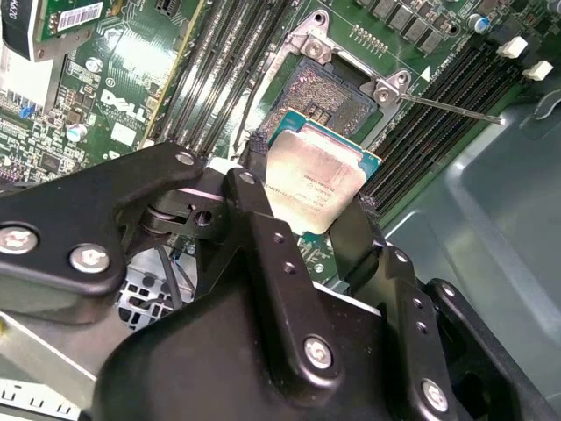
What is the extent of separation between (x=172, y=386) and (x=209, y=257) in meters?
0.058

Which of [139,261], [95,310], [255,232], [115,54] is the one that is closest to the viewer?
[95,310]

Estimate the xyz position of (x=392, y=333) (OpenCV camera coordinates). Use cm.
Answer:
(2.7, 3.0, 8.3)

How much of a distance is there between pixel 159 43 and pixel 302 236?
0.126 meters

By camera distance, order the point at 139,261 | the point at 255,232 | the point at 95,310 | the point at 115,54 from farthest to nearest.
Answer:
1. the point at 139,261
2. the point at 115,54
3. the point at 255,232
4. the point at 95,310

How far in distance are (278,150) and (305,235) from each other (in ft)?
0.155

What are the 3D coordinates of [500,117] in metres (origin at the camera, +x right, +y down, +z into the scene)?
(0.130, -0.054, 0.202)

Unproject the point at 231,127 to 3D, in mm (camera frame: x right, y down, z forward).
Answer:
(-28, -48, 208)

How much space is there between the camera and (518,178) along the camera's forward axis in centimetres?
18.1

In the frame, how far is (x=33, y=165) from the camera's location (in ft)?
0.746

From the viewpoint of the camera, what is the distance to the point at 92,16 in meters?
0.143

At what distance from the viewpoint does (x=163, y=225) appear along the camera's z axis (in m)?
0.101

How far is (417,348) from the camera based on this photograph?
0.252 feet

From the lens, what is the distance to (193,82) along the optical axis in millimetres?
192

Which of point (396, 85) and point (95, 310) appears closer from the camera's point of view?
point (95, 310)

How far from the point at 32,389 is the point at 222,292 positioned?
25.6 cm

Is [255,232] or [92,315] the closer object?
[92,315]

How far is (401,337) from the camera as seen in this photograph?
0.079 m

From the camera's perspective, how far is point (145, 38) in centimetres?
18.1

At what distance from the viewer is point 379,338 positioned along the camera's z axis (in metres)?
0.084

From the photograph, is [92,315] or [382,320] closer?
[92,315]

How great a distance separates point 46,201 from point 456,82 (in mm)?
201

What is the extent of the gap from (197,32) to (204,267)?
129 millimetres
